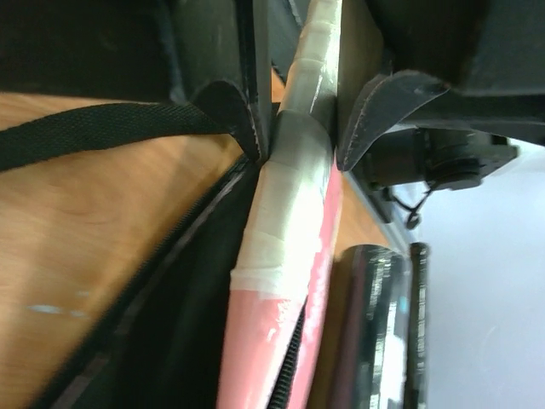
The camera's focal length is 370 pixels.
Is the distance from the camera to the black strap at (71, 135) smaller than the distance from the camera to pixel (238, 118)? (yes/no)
No
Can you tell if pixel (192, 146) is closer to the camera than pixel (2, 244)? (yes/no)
No
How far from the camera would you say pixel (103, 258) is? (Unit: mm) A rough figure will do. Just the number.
154
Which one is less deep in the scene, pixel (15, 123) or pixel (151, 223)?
pixel (15, 123)
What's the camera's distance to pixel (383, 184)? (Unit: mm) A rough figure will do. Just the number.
422
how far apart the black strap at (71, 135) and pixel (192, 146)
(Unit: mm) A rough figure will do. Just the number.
67
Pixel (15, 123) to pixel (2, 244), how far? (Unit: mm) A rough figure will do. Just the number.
42
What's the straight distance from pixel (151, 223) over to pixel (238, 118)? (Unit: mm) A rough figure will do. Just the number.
102
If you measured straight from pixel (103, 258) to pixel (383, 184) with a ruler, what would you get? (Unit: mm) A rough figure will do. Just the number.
338
